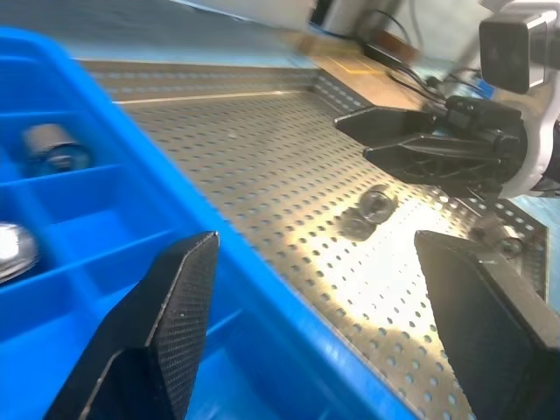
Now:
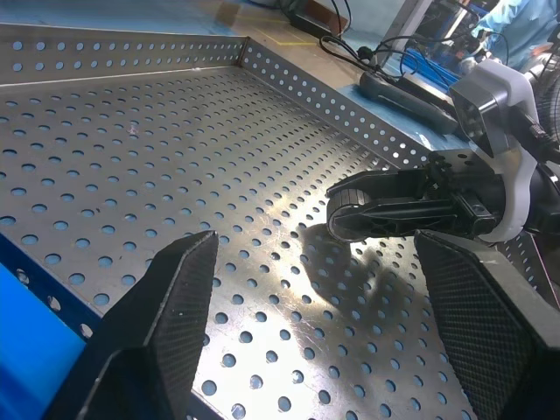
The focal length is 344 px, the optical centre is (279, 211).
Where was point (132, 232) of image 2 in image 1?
[229, 196]
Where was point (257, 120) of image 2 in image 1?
[321, 135]
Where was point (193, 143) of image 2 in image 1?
[269, 147]
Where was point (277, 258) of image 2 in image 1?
[321, 230]
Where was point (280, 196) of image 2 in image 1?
[330, 191]
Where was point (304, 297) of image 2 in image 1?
[336, 256]
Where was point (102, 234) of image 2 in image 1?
[212, 195]
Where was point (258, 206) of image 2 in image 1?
[312, 195]
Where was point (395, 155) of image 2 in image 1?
hidden
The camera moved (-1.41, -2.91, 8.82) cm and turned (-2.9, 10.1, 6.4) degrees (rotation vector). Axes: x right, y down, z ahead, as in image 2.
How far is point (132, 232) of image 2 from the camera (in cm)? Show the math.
In image 1: (229, 196)
Lens distortion: small
Without the rotation = (229, 196) rotated by (2.9, -10.1, -6.4) degrees = (162, 187)
Parallax in y = 187 - 232 = -45 px
Pixels from centre = 187 - 211 = -24 px
Depth = (focal length * move down - pixels from centre * move ahead) / parallax = (344 * (-2.91) - (-24) * 8.82) / (-45) = (-1001.04 - (-211.68)) / (-45) = -789.36 / (-45) = 17.5 cm
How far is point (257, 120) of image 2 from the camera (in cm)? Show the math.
In image 1: (321, 135)
Lens distortion: small
Without the rotation = (321, 135) rotated by (2.9, -10.1, -6.4) degrees = (251, 116)
Parallax in x = 251 - 257 = -6 px, too small to triangulate
Depth ≈ 34.8 cm
